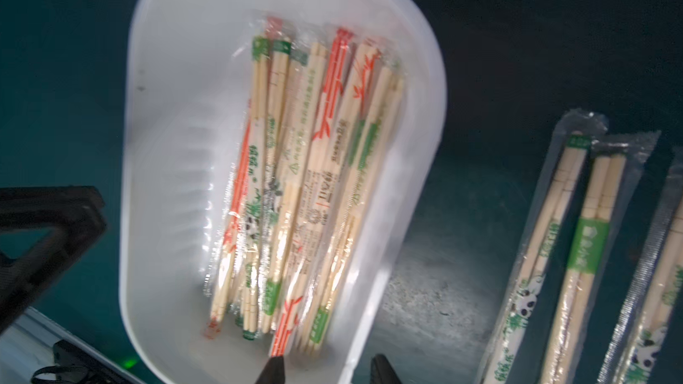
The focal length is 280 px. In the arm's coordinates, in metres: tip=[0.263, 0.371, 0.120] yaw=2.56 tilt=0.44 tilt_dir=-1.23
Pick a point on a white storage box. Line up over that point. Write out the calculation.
White storage box: at (189, 64)
Where the gripper would land: (354, 316)
Error right in the picture ≈ -0.116 m
Error up in the picture ≈ 0.124 m
Picture right, in the arm's axes = (cos(yaw), sin(yaw)) = (cos(2.56), sin(2.56)) = (-0.836, 0.549)
Picture up, in the arm's axes = (-sin(yaw), cos(yaw)) = (-0.549, -0.836)
Move = error right × picture right + error up × picture up = -0.116 × (-0.836, 0.549) + 0.124 × (-0.549, -0.836) = (0.029, -0.167) m
Target = tip + move = (0.263, 0.371) + (0.029, -0.167) = (0.292, 0.204) m
Length of the move = √(0.029² + (-0.167)²) = 0.169 m
Lined up before the move (within 0.02 m)? 0.169 ≥ 0.02, so no
